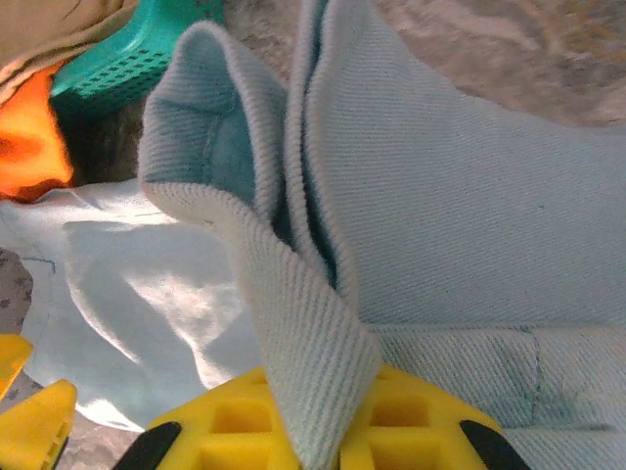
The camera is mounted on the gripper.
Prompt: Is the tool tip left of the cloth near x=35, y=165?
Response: No

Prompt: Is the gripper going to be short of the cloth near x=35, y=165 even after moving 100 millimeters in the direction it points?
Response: Yes

